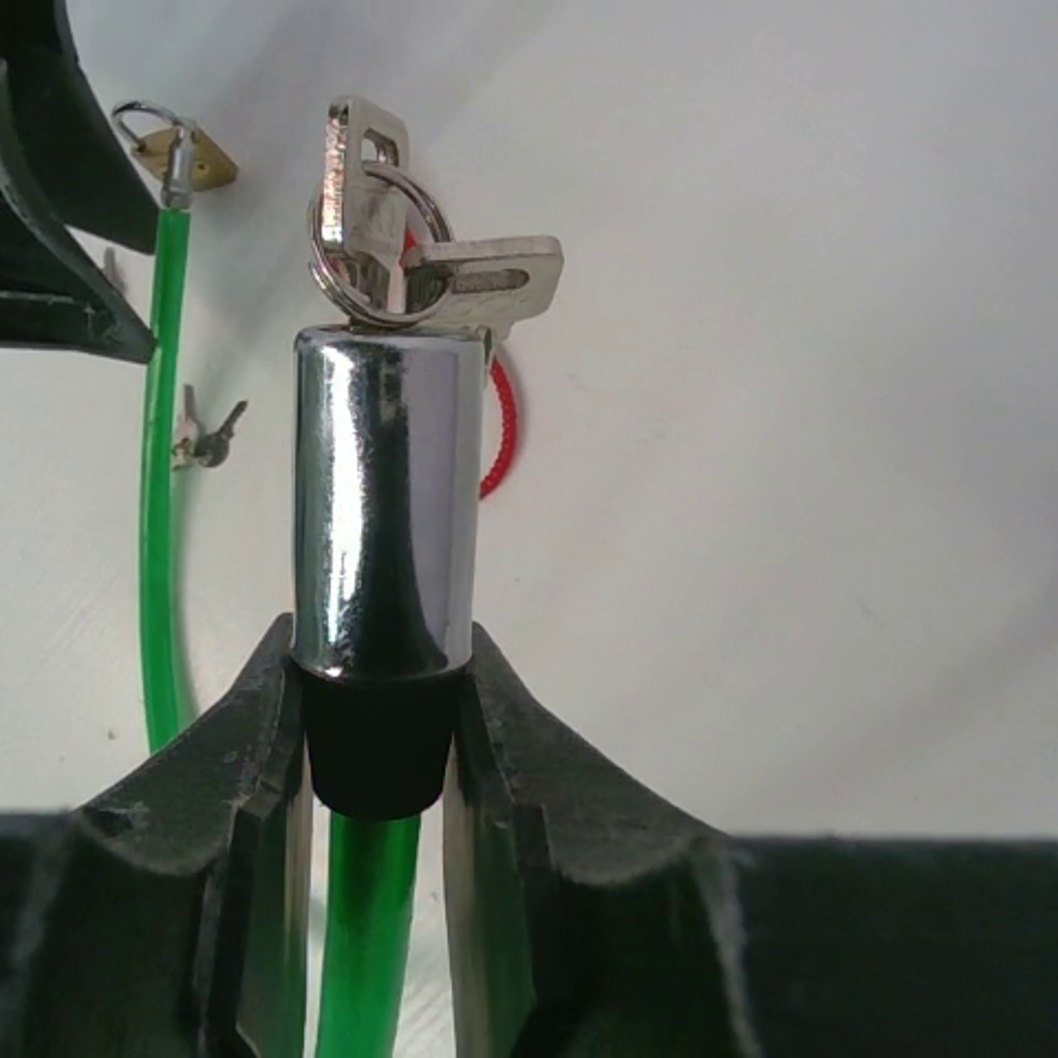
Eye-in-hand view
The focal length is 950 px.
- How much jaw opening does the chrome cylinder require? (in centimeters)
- approximately 2.0 cm
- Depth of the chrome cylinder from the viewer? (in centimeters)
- approximately 9.9 cm
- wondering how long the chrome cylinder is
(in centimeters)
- approximately 3.8 cm
